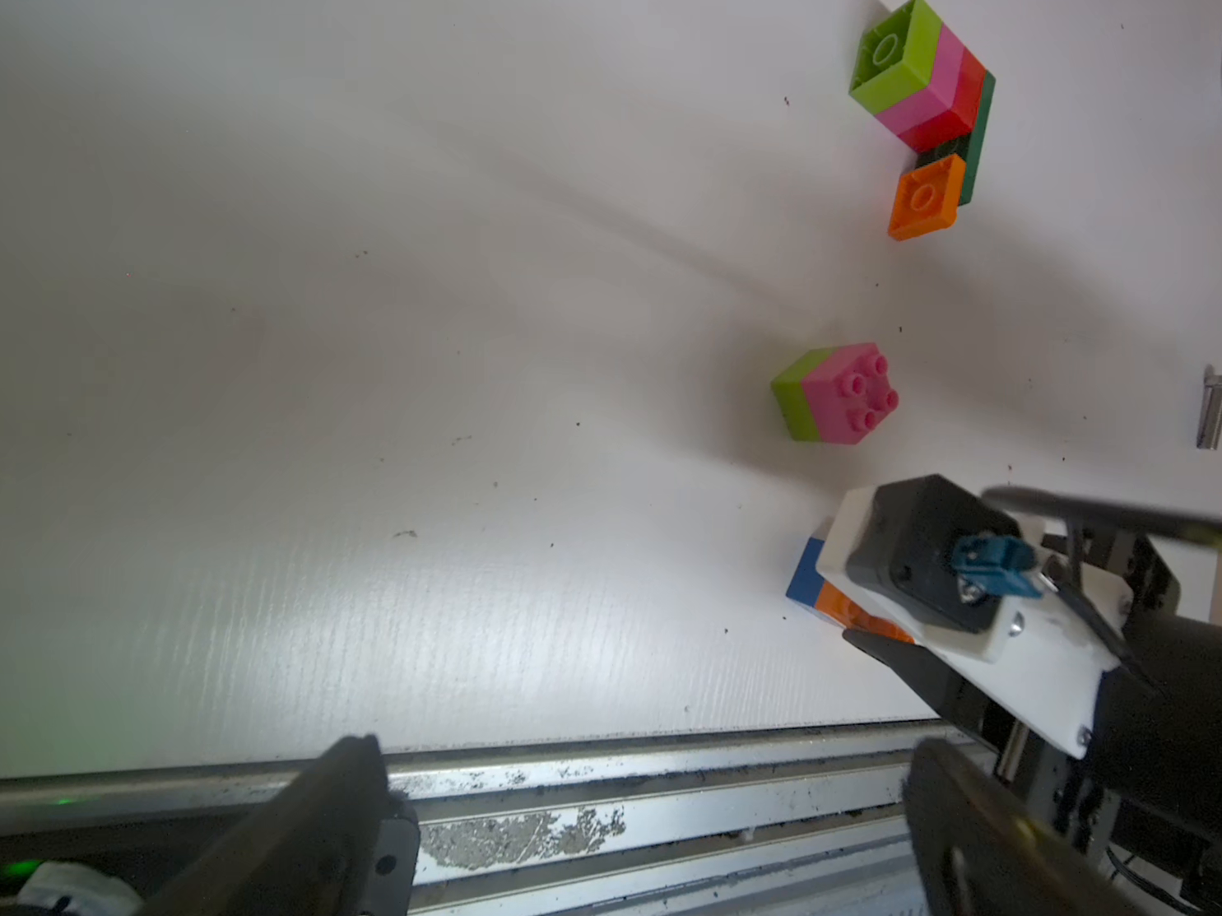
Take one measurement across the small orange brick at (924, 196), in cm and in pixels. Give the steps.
Real size ~ 3.3 cm
Edges: (897, 190), (958, 204)
Size in the image = sqrt((958 - 897)**2 + (204 - 190)**2) = 63 px
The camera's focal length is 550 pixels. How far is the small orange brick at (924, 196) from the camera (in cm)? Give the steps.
Depth = focal length * real size / size in the image = 550 * 3.3 / 63 = 28.8 cm
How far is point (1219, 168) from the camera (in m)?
0.496
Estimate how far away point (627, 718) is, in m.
0.235
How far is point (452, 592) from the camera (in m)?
0.197
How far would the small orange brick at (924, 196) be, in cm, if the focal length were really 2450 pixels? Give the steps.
Depth = focal length * real size / size in the image = 2450 * 3.3 / 63 = 128.3 cm
